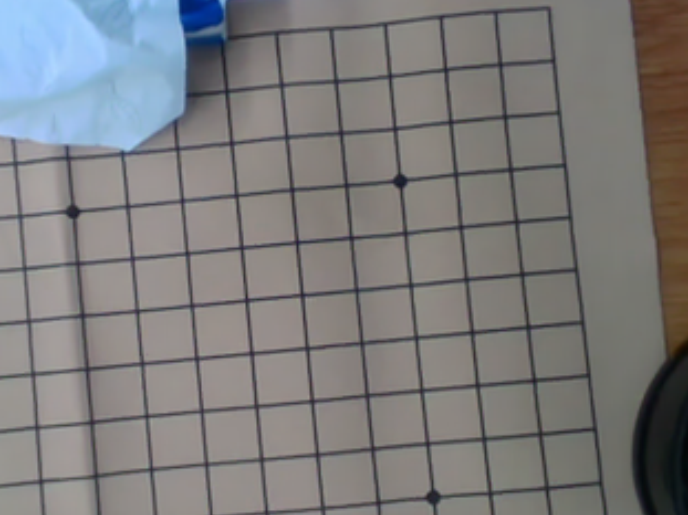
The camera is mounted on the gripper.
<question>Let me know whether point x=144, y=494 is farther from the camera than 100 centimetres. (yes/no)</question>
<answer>No.</answer>
